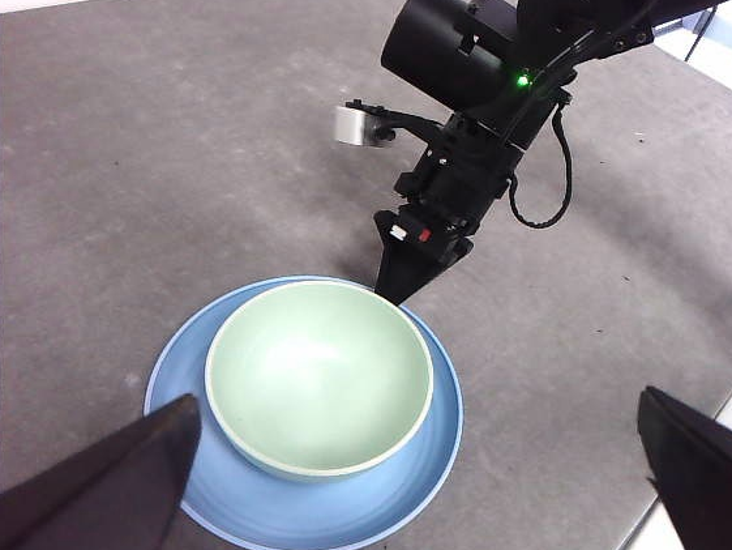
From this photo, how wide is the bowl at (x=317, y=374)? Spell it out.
thirteen centimetres
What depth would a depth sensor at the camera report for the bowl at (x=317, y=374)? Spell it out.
thirty-nine centimetres
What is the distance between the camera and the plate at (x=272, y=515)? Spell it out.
thirty-two centimetres
